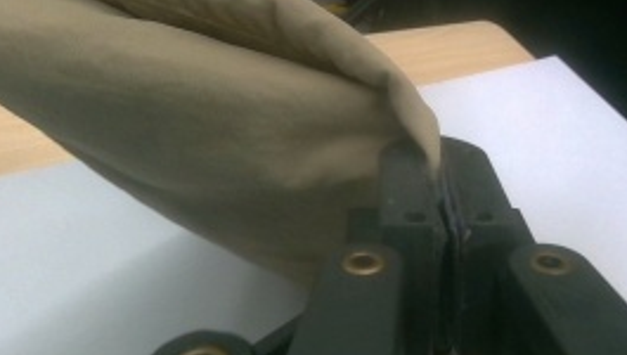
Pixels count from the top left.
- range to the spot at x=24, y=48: 4.6 in
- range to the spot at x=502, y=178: 16.4 in
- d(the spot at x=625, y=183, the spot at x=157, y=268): 16.2 in
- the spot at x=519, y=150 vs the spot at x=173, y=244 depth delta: 5.2 in
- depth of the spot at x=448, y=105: 18.2 in
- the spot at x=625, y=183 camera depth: 17.8 in
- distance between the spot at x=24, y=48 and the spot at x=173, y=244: 8.2 in
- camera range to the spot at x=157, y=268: 11.9 in
